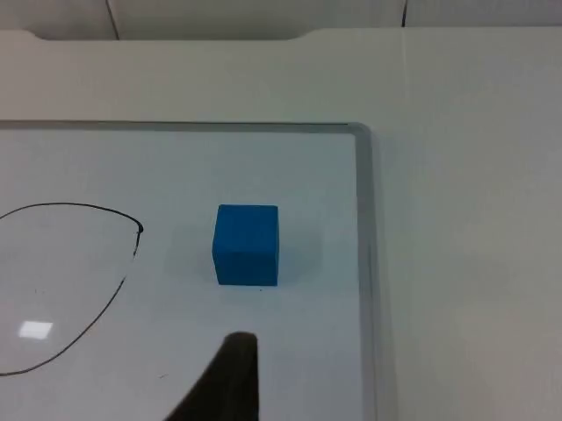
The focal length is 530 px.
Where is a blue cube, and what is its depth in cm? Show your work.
Position in the image: (247, 228)
Edge pixels: (245, 285), (246, 205)
Size in the image = √((246 − 245)² + (285 − 205)²) = 80 px
Real size ≈ 6.7 cm
Depth = focal length × real size ÷ size in the image = 530 × 6.7 ÷ 80 = 44.4 cm
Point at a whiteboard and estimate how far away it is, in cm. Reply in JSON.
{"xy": [68, 256], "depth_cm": 48.1}
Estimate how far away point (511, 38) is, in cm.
69.6
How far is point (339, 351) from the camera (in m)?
0.410
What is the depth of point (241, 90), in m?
0.643
